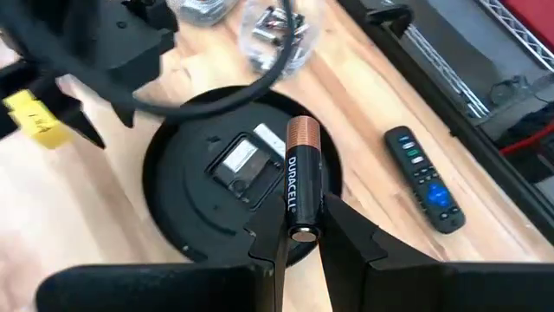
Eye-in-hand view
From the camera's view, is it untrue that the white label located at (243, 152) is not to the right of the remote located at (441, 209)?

no

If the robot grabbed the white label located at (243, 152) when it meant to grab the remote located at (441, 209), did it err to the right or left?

left

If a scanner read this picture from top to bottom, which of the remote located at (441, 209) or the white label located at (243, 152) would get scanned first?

the white label

